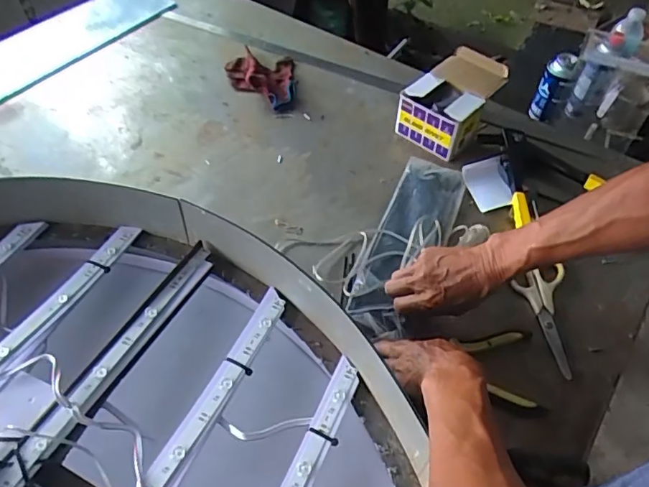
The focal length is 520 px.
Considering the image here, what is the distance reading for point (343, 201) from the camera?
2.652 feet

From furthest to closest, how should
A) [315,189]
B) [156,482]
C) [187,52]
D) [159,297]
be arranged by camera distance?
[187,52]
[315,189]
[159,297]
[156,482]

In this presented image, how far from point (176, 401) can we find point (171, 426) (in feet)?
0.098

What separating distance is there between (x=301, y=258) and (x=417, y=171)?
249mm

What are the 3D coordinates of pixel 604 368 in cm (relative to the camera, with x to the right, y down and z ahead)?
(34.2, 15.2, 63.8)

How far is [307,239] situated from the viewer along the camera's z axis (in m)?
0.754

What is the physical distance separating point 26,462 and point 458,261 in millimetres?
475

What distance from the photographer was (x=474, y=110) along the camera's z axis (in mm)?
842

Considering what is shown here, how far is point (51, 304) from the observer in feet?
1.846

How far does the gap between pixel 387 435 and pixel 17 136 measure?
764mm

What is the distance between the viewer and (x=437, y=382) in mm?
447

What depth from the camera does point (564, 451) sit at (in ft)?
1.849

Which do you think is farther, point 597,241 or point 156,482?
point 597,241

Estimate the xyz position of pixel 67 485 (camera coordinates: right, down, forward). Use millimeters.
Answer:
(-222, 210, 451)

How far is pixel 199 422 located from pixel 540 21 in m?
1.596

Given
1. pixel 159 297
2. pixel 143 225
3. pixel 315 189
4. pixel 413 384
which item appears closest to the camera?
pixel 413 384

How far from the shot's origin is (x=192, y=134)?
894mm

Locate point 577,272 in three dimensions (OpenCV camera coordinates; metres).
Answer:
(0.343, 0.039, 0.706)

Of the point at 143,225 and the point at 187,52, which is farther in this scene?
the point at 187,52

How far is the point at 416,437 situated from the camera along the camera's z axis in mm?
453

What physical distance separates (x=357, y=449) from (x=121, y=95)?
0.750 meters

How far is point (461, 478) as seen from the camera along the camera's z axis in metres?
0.322
